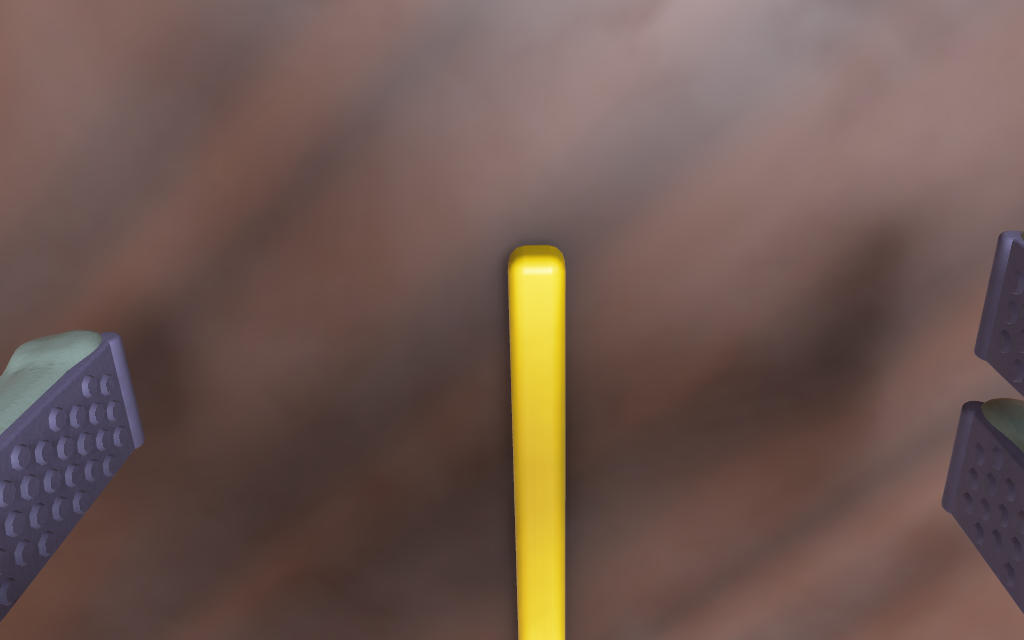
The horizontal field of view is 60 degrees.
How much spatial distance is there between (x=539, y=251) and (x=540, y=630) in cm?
8.3

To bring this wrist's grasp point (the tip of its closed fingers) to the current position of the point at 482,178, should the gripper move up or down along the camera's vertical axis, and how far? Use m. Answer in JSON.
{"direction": "up", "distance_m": 0.033}

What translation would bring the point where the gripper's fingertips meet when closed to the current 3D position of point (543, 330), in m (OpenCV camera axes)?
(0.001, -0.007, 0.027)

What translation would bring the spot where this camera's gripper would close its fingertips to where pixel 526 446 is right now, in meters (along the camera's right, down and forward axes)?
(-0.002, 0.015, 0.038)

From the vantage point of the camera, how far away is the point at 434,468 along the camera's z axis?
182 mm

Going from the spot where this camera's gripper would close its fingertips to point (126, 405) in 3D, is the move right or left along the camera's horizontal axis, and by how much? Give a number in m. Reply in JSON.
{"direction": "left", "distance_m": 0.061}

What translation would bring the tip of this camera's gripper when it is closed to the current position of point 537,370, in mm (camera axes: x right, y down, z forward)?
(0, 0, 31)

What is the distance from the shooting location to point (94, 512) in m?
0.189

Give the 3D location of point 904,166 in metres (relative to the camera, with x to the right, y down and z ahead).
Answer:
(0.067, -0.026, 0.153)

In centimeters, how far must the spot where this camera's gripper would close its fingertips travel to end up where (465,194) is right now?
4.3

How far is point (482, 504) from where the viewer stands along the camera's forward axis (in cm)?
18.6

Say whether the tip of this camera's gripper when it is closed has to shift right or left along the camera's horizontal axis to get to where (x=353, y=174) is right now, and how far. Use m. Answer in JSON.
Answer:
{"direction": "left", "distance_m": 0.032}

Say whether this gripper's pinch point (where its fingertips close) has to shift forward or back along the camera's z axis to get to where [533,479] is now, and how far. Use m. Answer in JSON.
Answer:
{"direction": "forward", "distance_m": 0.041}

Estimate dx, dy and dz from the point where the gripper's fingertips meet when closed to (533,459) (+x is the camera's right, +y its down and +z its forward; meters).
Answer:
(-0.001, 0.018, 0.039)

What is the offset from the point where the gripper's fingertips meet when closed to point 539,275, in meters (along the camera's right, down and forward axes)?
(0.000, -0.016, 0.023)

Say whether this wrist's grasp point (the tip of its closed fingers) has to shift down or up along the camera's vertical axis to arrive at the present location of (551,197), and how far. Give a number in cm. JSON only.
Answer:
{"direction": "up", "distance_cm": 3.0}

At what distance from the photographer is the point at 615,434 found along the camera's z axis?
17.8 cm

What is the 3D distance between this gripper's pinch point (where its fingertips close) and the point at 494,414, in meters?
0.048
